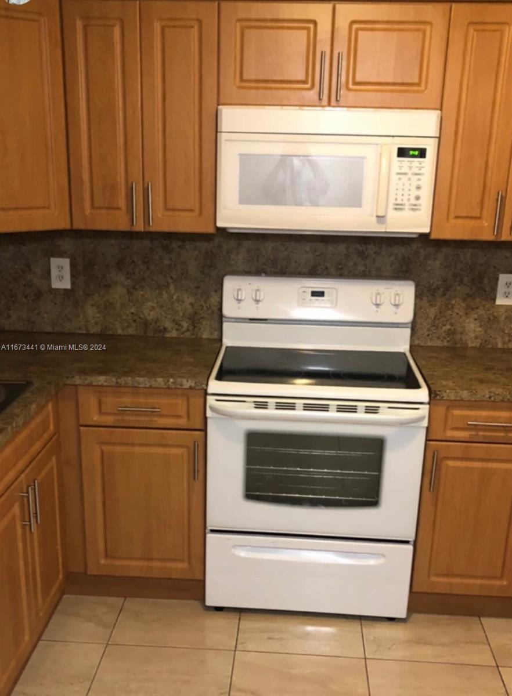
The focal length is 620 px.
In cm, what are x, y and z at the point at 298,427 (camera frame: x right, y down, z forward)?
(14, 26, 200)

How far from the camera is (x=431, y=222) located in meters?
2.08

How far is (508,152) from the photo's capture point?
6.57 ft

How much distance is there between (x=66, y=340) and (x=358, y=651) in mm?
1536

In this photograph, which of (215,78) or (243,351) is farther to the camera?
(243,351)

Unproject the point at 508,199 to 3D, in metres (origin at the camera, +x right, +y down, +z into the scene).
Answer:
(0.82, -0.49, 2.03)

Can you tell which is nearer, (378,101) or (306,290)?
(378,101)

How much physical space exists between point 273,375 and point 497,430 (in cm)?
74

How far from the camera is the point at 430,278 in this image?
241cm

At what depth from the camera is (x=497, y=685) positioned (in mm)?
1920

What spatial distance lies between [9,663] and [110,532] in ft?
1.75

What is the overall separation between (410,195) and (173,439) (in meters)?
1.11

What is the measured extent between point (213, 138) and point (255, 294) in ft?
1.96

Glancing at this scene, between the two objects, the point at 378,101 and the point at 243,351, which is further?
the point at 243,351

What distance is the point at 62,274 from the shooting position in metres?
2.48

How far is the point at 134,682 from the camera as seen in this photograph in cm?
190

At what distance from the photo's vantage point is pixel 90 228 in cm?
215

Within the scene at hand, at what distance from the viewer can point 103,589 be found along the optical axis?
2.27 metres

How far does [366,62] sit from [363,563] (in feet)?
5.34

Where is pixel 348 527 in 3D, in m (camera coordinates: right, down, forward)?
(0.31, 0.60, 2.08)

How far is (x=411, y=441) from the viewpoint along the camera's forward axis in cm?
199
